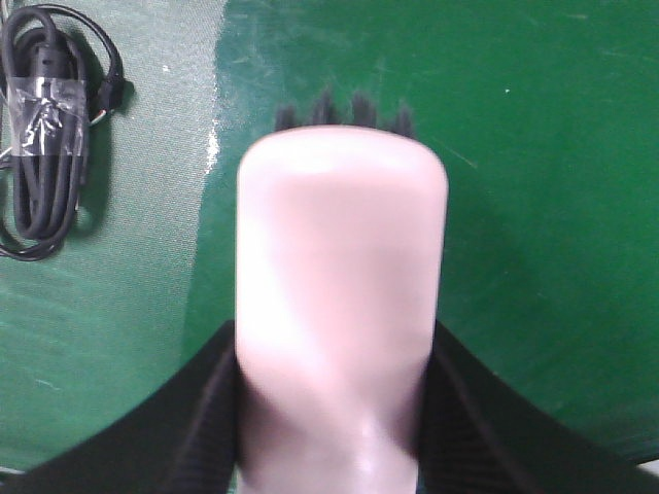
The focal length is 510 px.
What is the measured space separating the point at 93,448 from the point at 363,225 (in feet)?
0.185

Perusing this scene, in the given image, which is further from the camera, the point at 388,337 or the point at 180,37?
the point at 180,37

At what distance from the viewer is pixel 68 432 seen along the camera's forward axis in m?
0.282

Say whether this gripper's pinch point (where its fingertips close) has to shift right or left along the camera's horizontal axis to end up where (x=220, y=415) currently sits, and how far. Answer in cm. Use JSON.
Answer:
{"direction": "left", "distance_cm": 2.0}

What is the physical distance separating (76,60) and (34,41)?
1.8cm

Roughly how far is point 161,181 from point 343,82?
0.345 ft

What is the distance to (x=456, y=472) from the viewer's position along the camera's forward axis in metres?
0.062

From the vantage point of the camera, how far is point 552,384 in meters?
0.280

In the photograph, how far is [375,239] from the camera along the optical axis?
3.74 inches

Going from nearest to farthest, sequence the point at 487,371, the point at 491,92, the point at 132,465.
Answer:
1. the point at 132,465
2. the point at 487,371
3. the point at 491,92

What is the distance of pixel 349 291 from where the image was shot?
9.6cm

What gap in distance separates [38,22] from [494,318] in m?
0.265

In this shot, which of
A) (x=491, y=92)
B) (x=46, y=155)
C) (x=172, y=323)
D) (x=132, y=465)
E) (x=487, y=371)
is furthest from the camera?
(x=172, y=323)

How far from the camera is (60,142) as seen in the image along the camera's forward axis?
0.233 metres

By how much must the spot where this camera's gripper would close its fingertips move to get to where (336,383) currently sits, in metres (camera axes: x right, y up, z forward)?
(0.001, 0.001, -0.024)

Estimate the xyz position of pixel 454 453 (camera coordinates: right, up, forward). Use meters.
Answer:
(0.016, -0.029, 0.067)

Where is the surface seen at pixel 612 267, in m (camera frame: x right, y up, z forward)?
(0.147, -0.019, 0.268)

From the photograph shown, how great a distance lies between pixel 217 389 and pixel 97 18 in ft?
0.738

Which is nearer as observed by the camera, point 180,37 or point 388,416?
point 388,416

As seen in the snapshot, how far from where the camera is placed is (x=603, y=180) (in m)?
0.260

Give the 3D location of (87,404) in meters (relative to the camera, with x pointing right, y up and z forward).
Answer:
(-0.132, -0.095, 0.279)

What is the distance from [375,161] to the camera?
94 mm

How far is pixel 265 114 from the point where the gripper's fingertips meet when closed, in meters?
0.164

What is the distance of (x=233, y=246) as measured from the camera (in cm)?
26.7

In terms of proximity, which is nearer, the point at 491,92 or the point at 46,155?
the point at 46,155

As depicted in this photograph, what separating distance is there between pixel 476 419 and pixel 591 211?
0.220 m

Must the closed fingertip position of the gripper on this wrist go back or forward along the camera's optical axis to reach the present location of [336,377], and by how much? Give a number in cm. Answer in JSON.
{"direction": "back", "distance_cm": 2.4}
